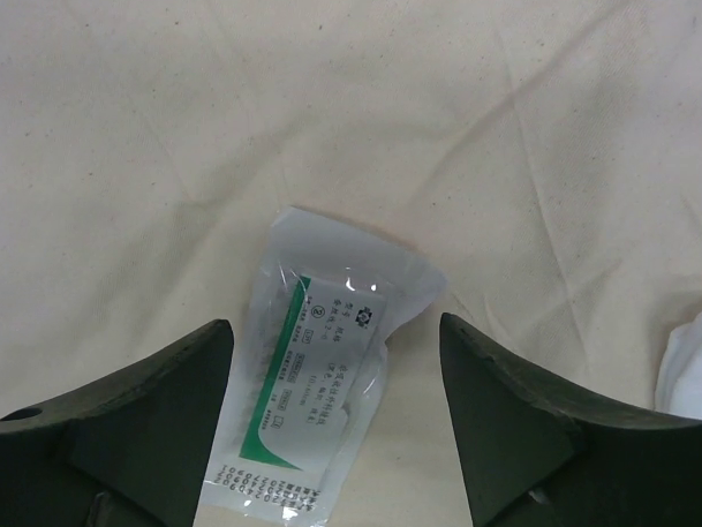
which is deeper the spot at pixel (84, 486) or the spot at pixel (22, 275)
The spot at pixel (22, 275).

Work out how far the spot at pixel (354, 68) is from the spot at pixel (22, 275).
5.6 inches.

please estimate depth for the white wad at pixel (694, 359)
6.1 inches.

